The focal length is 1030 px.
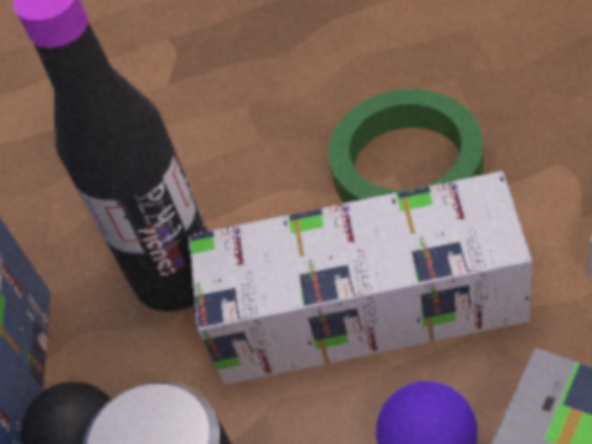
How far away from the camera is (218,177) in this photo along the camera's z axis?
2.437ft

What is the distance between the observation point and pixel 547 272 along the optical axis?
25.48 inches

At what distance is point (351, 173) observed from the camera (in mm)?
693

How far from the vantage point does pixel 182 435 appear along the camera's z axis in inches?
19.02

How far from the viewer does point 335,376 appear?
628mm

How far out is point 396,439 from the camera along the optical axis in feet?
1.779

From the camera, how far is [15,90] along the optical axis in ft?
2.725

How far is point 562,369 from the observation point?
0.543 metres
